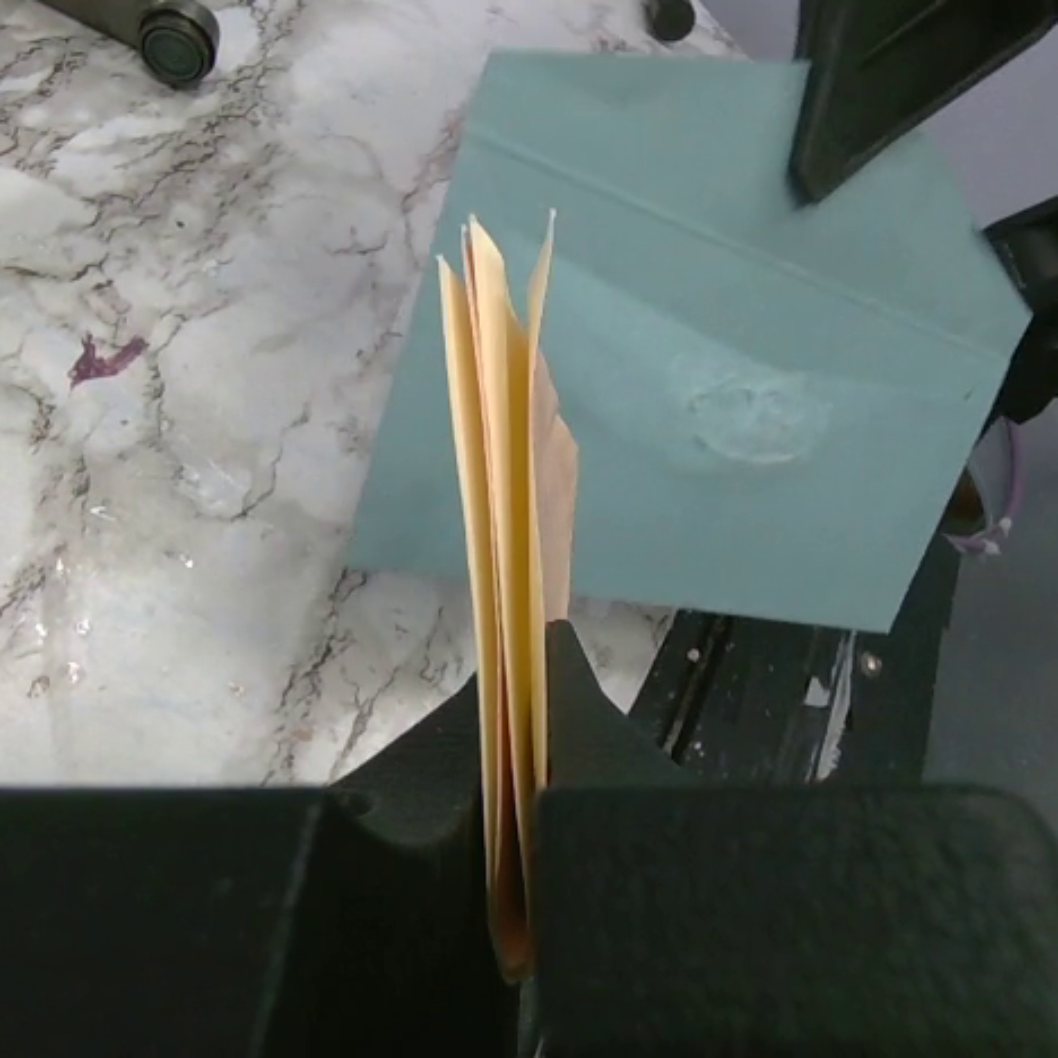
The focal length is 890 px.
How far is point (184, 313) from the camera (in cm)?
28.9
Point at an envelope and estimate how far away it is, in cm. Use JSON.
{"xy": [733, 358], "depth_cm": 25.7}
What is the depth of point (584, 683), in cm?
11.4
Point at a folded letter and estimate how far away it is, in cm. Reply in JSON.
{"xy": [505, 536], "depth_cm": 8.5}
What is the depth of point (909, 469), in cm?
29.7
